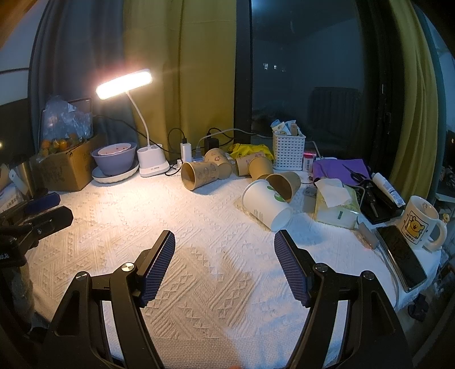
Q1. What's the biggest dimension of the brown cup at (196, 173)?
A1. 103 mm

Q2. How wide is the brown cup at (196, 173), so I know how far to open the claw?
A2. 63 mm

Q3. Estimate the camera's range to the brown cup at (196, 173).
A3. 420 mm

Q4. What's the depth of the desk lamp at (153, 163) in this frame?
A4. 557 mm

